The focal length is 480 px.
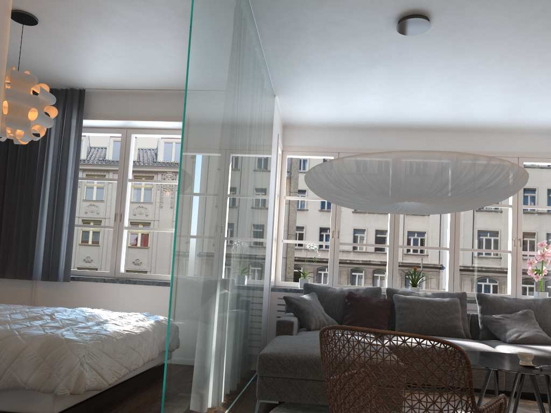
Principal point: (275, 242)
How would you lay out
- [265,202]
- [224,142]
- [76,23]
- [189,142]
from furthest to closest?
[265,202] → [76,23] → [224,142] → [189,142]

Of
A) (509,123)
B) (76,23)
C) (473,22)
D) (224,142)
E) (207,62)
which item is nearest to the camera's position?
(207,62)

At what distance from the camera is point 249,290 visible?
12.7ft

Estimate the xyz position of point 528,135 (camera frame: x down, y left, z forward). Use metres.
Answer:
(-1.25, -2.95, 5.54)

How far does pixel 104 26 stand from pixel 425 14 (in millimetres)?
2411

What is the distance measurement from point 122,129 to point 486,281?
52.0 meters

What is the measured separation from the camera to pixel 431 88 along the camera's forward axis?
4514 mm

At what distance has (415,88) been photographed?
455 centimetres

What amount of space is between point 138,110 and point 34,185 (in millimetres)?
1335

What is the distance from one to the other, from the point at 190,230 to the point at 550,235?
5437 cm

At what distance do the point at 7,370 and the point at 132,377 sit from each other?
1.25m

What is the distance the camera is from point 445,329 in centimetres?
458

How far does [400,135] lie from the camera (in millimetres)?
5693

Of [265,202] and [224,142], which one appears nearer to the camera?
[224,142]

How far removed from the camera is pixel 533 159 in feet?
18.1

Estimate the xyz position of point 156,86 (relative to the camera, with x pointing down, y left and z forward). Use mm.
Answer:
(-1587, 1207, 4839)

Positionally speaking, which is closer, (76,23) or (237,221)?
(237,221)

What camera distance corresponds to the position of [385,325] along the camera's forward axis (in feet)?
15.2

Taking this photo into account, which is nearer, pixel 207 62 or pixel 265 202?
pixel 207 62

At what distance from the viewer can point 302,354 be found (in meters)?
3.16

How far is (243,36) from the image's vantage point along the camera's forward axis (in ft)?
10.2

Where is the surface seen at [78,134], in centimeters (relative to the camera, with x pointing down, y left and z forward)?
(-112, 205, 494)

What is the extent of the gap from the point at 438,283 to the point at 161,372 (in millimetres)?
55311
